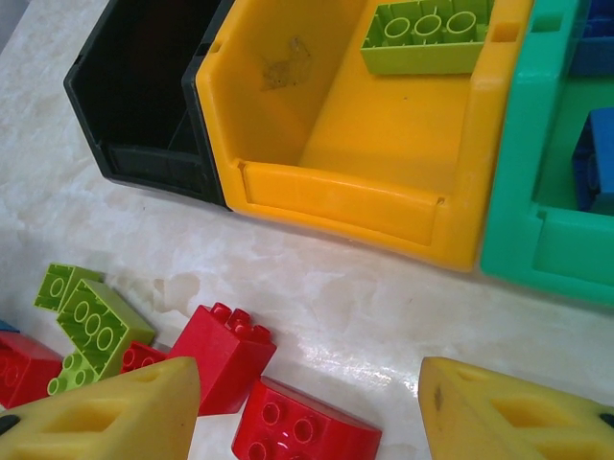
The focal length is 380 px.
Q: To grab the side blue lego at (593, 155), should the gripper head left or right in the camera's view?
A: Right
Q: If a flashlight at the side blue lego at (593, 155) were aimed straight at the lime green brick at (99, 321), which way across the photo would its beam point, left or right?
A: Left
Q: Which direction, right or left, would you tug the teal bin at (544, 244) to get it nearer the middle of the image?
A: Left
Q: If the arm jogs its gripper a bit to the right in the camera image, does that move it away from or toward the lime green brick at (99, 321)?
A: Away from
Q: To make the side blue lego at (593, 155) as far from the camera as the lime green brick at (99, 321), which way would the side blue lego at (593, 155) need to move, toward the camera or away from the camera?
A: Away from the camera
